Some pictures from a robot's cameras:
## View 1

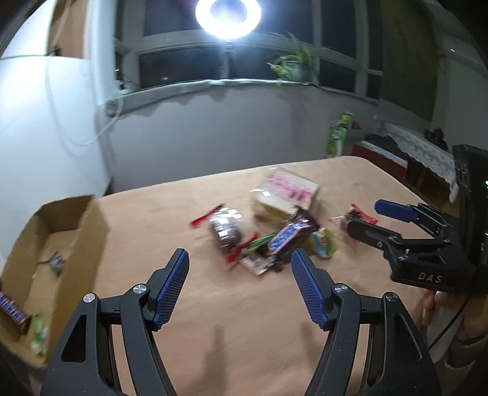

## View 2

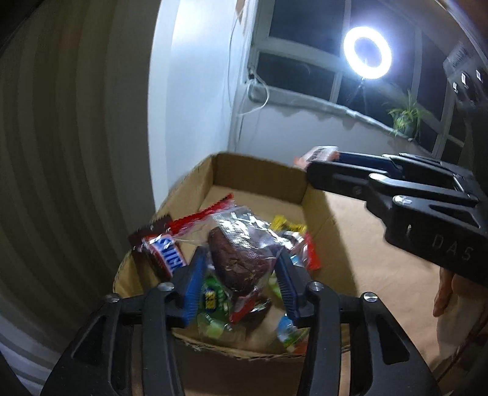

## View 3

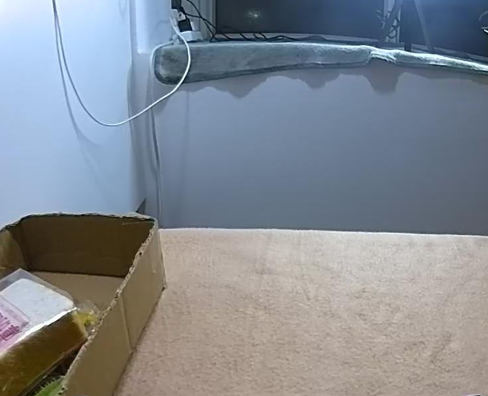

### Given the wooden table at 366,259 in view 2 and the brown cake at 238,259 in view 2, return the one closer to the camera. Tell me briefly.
Looks like the brown cake.

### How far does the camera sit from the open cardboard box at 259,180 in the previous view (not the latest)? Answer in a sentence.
I'd say 30.3cm.

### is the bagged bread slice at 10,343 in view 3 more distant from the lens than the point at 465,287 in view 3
No.

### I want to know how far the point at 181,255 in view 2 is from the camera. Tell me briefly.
Estimated at 14.1cm.

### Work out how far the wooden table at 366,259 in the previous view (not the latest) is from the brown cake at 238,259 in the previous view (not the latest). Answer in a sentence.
I get 23.0cm.

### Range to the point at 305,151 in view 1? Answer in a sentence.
I'd estimate 93.4cm.

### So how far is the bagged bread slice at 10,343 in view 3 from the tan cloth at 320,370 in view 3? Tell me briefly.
Best guess: 20.6cm.

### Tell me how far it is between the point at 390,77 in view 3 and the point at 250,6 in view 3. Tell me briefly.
Around 88.4cm, point to point.

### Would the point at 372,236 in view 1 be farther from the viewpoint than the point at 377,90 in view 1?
No.

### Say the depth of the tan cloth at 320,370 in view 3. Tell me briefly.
26.1cm, roughly.

